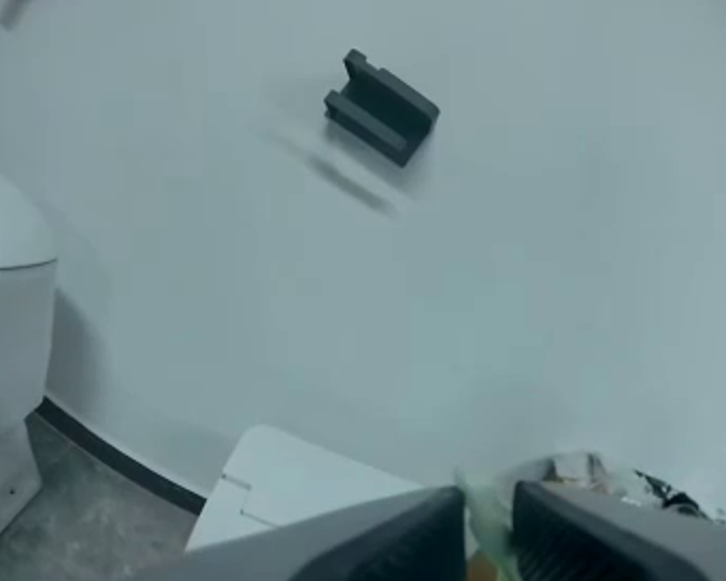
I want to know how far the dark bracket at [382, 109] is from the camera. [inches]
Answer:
21.3 in
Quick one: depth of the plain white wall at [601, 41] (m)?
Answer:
0.464 m
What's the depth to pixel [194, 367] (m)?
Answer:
0.721 m
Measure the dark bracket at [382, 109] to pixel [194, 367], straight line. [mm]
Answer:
644 mm
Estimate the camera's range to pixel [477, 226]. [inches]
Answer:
23.0 in
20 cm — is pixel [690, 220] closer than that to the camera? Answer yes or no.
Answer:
no
